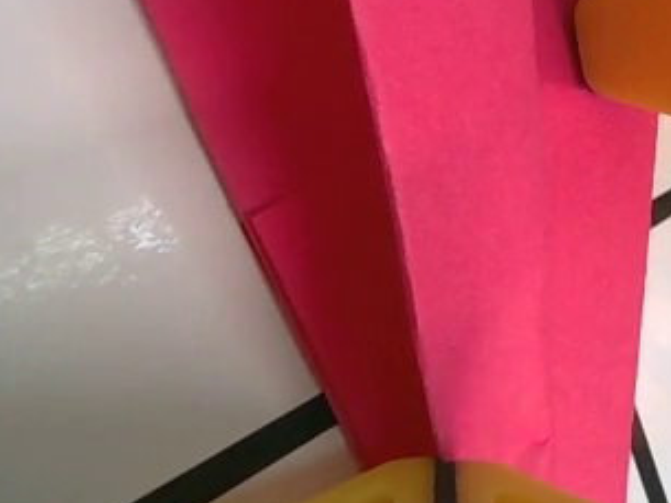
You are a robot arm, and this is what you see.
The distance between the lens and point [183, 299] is 8.9 cm.
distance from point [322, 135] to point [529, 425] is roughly 4.3 cm
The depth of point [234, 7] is 9.1 cm.
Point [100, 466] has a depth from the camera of 8.4 cm.
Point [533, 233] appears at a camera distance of 10.1 cm.
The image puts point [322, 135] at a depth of 9.5 cm.
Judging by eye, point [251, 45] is 9.2 cm from the camera.
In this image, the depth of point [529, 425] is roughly 10.5 cm.
